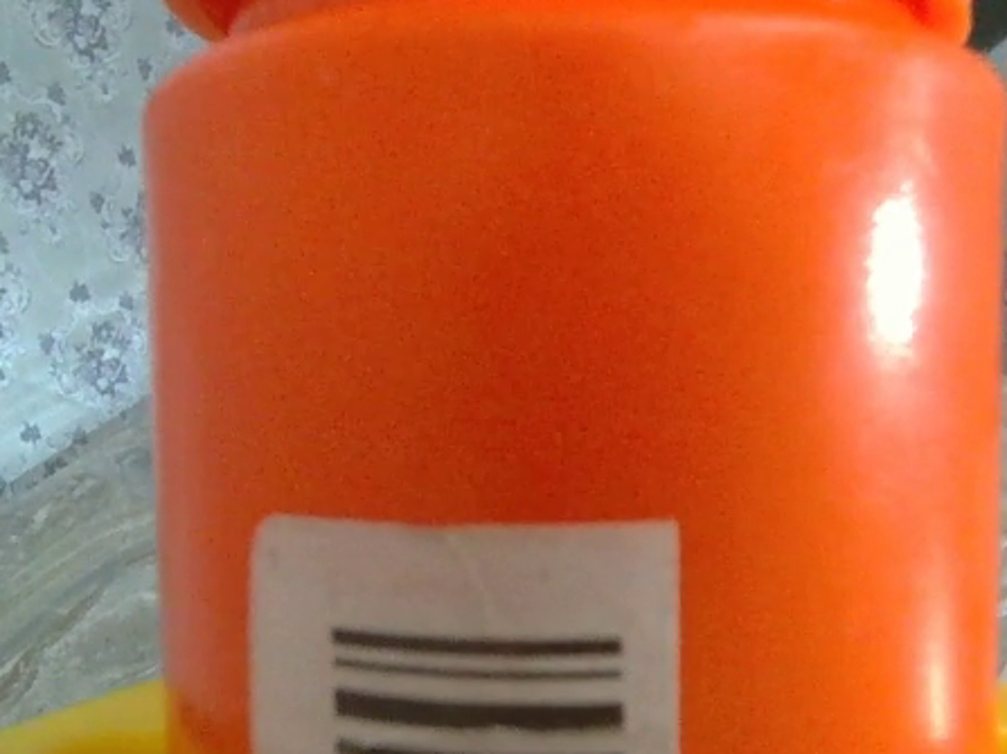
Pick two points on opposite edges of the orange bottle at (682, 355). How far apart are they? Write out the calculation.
Actual size ~ 4.9 cm
Opposite edges: (154, 355), (999, 355)
Size in pixels = 999 - 154 = 845 px
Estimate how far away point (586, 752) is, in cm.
4.4
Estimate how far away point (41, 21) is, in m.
0.47
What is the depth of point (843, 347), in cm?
4.5
